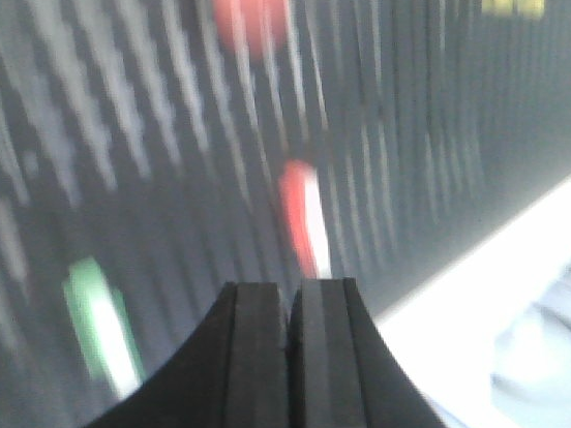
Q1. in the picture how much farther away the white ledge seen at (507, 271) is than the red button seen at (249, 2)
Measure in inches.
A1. 7.7

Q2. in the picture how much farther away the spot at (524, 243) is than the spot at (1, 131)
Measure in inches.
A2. 11.2

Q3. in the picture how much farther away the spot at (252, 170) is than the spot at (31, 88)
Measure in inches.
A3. 3.5

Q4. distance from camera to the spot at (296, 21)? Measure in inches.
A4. 11.1

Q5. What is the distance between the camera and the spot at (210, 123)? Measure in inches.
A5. 10.7

